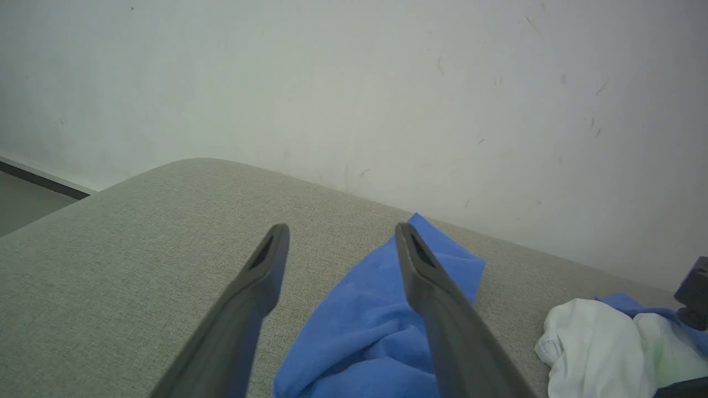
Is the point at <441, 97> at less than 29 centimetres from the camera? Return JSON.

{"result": false}

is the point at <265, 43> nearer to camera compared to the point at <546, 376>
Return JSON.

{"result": false}

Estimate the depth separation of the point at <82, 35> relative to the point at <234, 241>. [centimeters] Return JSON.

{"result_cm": 31.2}

